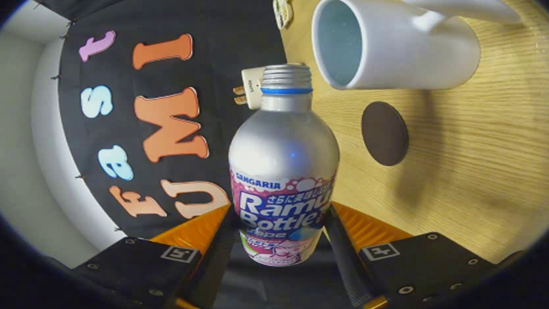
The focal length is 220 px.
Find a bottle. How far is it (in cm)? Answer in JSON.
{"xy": [284, 147], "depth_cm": 10.1}
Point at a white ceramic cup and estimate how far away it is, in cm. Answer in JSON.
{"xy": [390, 45], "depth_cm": 9.4}
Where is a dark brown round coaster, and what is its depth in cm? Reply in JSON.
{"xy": [384, 126], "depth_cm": 25.4}
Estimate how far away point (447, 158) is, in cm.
15.0
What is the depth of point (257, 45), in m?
0.856
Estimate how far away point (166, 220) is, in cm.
101.9
